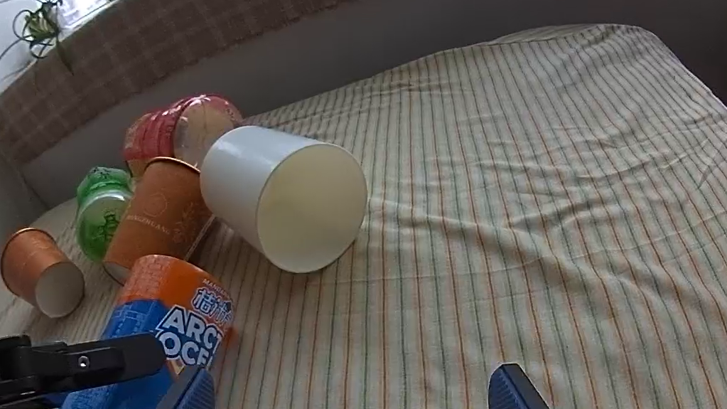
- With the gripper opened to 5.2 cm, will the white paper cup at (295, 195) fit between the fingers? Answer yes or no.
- no
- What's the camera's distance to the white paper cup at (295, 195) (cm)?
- 22.0 cm
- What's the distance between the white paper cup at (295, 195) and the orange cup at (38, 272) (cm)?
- 24.4 cm
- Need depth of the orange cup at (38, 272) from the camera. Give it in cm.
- 29.2 cm
